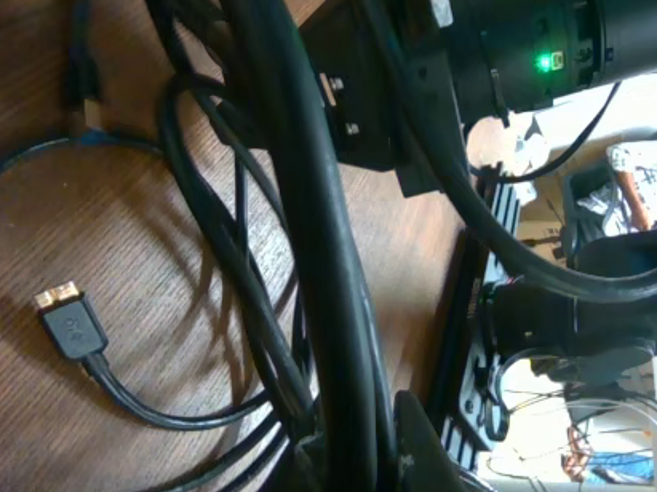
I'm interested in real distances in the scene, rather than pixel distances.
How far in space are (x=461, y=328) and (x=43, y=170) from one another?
0.31 meters

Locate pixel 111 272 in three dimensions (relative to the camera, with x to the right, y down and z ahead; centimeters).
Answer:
(-8.4, 1.0, 21.2)

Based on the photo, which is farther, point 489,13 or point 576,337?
point 576,337

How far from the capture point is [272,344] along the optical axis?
241 mm

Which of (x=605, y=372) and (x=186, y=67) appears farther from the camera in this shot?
(x=605, y=372)

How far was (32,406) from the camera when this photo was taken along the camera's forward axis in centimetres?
18.3

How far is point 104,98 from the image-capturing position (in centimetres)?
22.2

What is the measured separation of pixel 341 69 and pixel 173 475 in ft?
0.57

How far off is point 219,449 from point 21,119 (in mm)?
155

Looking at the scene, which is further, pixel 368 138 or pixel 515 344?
pixel 515 344

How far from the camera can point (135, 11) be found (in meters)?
0.24

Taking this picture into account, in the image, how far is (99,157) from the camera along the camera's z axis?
0.21 metres

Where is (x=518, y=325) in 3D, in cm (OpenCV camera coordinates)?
(14.9, 6.2, 39.5)

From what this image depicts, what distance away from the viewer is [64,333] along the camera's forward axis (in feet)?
0.62

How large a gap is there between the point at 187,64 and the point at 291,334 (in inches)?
5.71

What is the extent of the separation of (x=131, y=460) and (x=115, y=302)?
6.0 cm

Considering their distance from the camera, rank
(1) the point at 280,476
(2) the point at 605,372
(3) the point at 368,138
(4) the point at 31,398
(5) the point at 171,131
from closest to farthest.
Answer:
(1) the point at 280,476 < (4) the point at 31,398 < (3) the point at 368,138 < (5) the point at 171,131 < (2) the point at 605,372

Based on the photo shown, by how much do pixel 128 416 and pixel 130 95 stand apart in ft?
0.44

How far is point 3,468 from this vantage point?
174mm

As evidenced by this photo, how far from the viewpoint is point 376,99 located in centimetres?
19.9

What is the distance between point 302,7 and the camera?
0.34 m

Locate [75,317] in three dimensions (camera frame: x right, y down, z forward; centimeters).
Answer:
(-8.8, 2.5, 19.1)

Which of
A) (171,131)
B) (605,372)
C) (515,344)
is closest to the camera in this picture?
(171,131)
